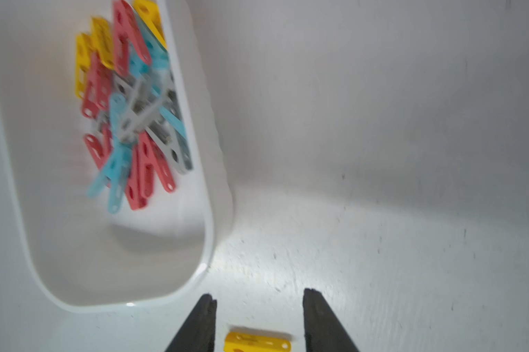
In standard pixel coordinates, does the yellow clothespin at (247,348) have a larger x-coordinate than the red clothespin at (125,27)?
1. yes
2. no
1

Which side of the photo is the red clothespin at (125,27) on, left or right?
1. left
2. right
1

